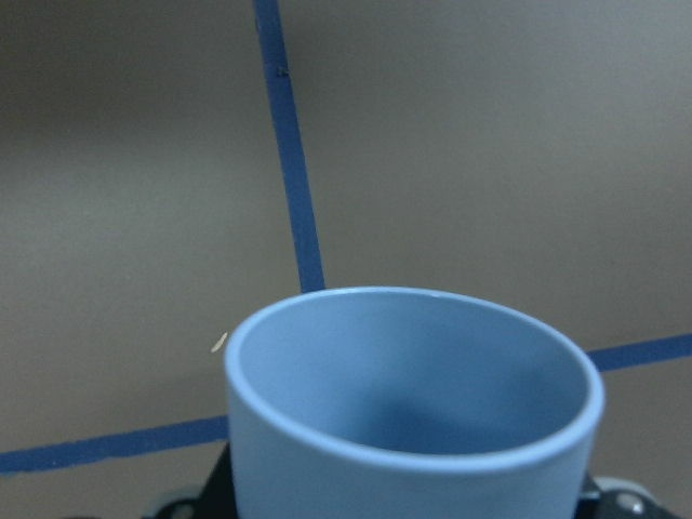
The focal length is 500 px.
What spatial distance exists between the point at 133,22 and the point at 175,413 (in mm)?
159

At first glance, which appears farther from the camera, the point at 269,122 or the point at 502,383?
the point at 269,122

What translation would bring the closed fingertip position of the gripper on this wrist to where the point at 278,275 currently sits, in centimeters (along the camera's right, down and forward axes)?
(-4.1, -5.2, 4.6)

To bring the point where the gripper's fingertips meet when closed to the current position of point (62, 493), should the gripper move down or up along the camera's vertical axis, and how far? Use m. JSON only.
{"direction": "down", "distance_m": 0.034}

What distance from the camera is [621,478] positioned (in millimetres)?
220

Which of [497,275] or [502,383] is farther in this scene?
[497,275]

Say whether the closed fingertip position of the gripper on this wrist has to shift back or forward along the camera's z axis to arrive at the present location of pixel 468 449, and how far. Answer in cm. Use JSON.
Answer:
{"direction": "back", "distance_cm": 2.3}

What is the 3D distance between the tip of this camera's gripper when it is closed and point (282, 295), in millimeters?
74

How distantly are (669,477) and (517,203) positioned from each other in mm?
140

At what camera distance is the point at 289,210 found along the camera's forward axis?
0.207 m

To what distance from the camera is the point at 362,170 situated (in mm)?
211

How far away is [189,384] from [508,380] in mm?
132

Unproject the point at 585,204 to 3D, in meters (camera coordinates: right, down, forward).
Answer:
(0.104, -0.025, 0.220)

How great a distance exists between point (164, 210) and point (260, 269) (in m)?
0.045

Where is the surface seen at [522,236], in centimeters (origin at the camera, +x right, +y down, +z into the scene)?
(7.6, -1.1, 21.7)

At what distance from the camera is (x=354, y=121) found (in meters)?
0.211

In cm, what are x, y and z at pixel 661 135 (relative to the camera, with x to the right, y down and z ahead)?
(14.0, -5.6, 22.4)

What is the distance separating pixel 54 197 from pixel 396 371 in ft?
0.503

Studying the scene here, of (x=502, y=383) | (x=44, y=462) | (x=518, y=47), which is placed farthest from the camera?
(x=518, y=47)

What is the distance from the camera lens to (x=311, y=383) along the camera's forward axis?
13.7cm

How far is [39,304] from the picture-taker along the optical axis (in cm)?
19.8

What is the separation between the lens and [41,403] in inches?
7.76

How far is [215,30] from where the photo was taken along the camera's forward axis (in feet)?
0.674

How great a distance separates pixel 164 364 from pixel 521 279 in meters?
0.153

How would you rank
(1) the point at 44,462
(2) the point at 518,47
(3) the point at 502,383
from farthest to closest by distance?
(2) the point at 518,47 > (1) the point at 44,462 > (3) the point at 502,383

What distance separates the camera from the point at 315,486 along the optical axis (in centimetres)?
9.5

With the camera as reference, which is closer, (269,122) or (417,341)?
(417,341)
